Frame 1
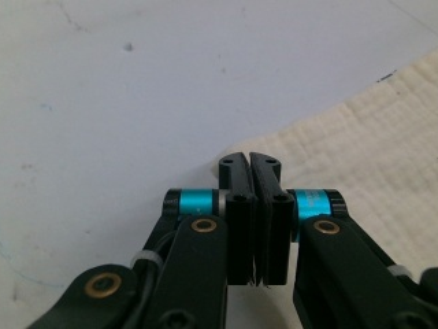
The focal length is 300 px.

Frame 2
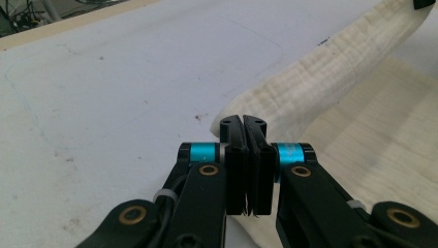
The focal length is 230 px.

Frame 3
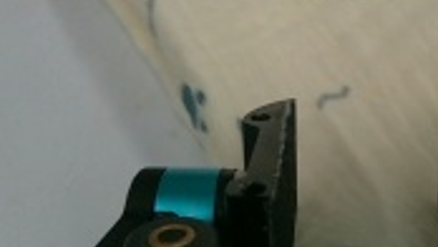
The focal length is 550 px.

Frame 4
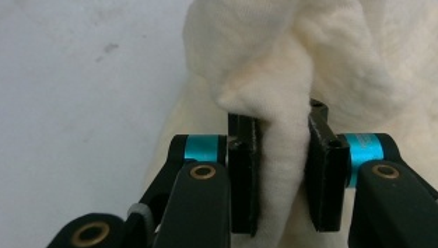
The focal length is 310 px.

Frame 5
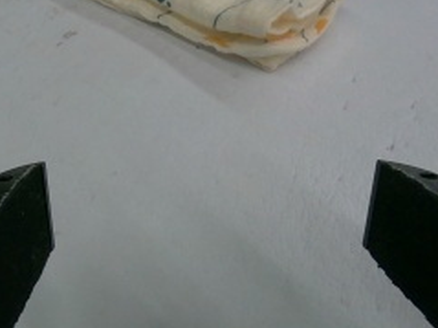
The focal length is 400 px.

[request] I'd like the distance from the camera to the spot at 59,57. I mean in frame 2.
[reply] It's roughly 0.273 meters from the lens.
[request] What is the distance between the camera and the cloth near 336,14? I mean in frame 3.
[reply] 0.146 meters, roughly.
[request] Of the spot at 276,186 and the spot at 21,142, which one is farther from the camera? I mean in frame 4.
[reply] The spot at 21,142 is farther.
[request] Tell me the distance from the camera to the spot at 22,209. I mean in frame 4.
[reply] It's 0.150 meters away.
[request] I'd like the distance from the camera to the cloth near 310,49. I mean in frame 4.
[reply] Somewhere near 0.094 meters.
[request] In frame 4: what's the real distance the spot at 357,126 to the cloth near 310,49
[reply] About 0.043 meters.
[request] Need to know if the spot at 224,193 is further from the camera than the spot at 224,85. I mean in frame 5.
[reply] no
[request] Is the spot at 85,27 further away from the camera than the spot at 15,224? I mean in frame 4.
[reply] yes
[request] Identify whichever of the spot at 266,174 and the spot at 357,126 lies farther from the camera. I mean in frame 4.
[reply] The spot at 357,126 is further.
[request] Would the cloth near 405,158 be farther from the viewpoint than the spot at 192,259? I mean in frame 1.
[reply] yes
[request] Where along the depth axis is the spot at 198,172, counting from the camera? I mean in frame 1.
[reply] Somewhere near 0.136 meters.
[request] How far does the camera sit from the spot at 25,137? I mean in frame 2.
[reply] The depth is 0.199 meters.
